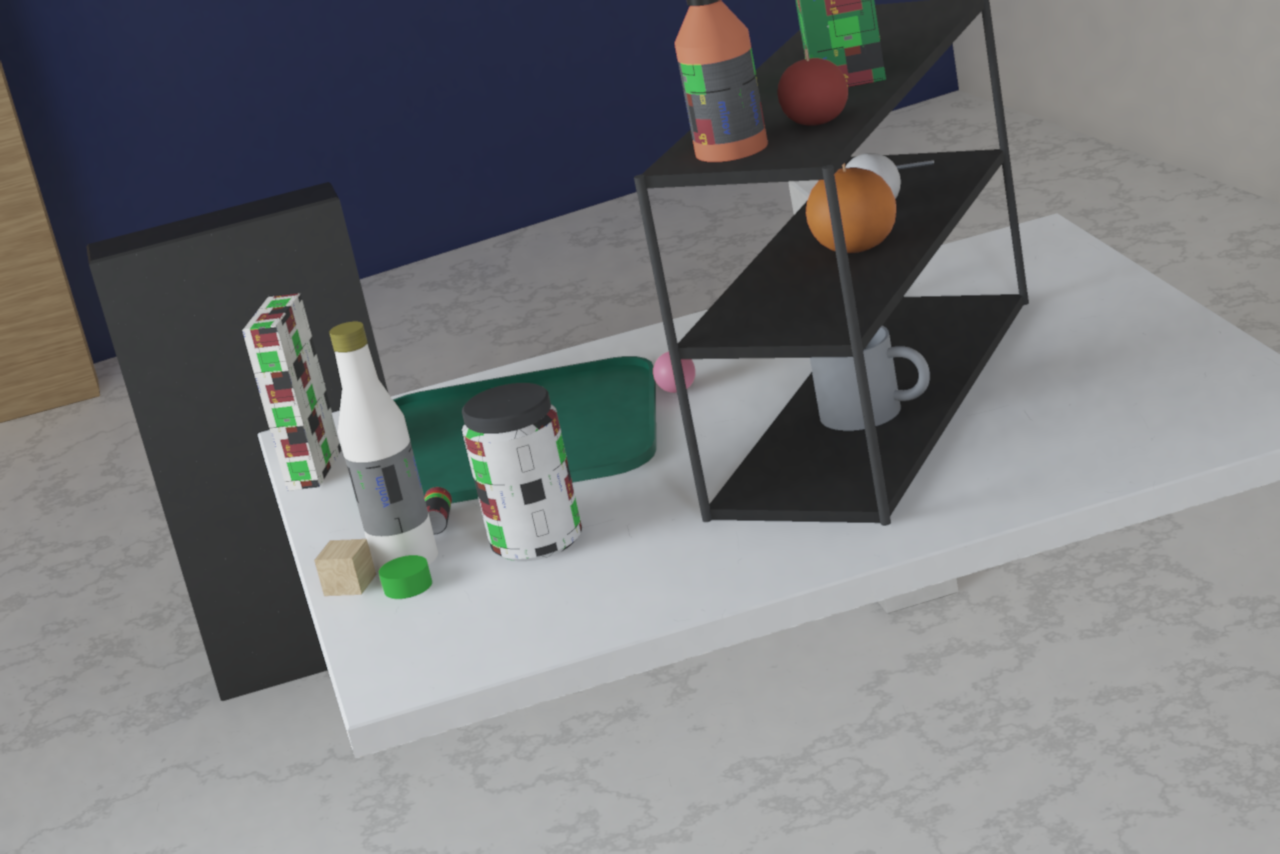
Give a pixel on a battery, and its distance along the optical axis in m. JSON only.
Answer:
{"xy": [438, 508], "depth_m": 2.170}

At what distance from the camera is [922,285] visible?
2518 mm

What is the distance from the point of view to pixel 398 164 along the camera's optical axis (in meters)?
5.677

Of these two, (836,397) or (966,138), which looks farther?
(966,138)

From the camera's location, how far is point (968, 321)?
2.373 meters

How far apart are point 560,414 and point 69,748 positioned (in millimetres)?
1770

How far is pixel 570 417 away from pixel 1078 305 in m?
0.531

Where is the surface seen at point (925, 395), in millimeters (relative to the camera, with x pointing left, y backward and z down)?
(-272, -2227, -30)

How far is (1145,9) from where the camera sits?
527.3 cm

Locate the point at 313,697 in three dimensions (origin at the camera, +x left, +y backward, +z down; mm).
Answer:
(535, -3829, 443)

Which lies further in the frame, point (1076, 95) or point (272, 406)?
point (1076, 95)

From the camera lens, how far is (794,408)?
225.7cm

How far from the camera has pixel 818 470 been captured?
6.957ft

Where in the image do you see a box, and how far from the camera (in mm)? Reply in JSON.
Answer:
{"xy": [292, 391], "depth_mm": 2286}

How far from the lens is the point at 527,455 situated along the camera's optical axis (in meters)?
2.042

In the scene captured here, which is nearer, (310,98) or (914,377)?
(914,377)

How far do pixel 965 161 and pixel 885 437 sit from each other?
34.3 centimetres

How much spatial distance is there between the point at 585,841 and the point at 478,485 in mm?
1330

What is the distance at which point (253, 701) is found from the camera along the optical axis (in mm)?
3856
